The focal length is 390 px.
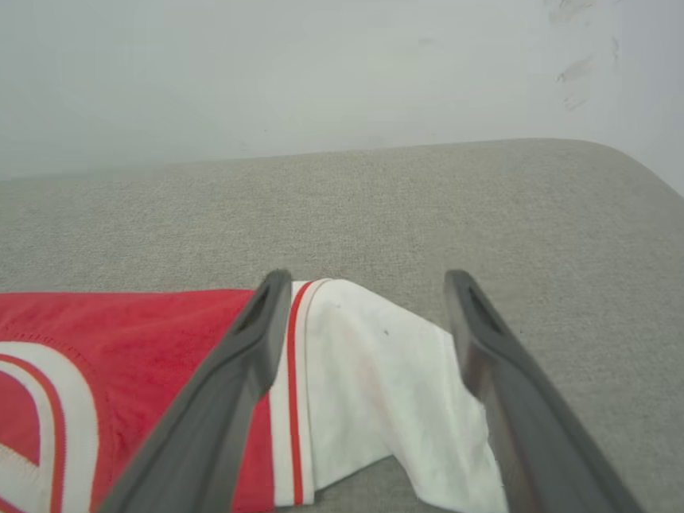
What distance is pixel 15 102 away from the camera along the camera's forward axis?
550mm

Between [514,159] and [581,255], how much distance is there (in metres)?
0.150

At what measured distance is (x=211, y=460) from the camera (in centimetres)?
6.6

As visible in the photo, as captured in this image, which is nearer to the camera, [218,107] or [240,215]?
[240,215]

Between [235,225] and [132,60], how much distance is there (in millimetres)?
360

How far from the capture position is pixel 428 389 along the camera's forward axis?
0.167 metres

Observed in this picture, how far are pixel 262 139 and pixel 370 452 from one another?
0.503 m

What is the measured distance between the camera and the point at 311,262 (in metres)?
0.272

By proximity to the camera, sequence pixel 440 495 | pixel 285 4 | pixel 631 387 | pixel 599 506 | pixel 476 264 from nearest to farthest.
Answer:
pixel 599 506 → pixel 440 495 → pixel 631 387 → pixel 476 264 → pixel 285 4

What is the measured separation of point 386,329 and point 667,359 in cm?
16.1

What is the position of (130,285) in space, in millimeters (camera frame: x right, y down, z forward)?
(-143, 19, 271)

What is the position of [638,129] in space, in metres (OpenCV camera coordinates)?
(0.457, -0.197, 0.564)

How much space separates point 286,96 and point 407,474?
1.655 feet

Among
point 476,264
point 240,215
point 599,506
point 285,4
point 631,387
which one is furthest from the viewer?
point 285,4

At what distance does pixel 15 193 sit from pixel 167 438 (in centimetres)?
47.4

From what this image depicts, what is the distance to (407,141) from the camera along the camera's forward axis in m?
0.581

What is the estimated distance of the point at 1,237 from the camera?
335 mm

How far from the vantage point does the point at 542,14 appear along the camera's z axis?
470 mm

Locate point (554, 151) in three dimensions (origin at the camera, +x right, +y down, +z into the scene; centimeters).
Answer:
(22.2, -11.0, 39.0)

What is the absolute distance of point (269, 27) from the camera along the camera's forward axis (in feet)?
1.606

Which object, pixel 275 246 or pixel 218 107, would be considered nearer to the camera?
pixel 275 246

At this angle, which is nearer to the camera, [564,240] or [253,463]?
[253,463]

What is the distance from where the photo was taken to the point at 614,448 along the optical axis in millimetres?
168
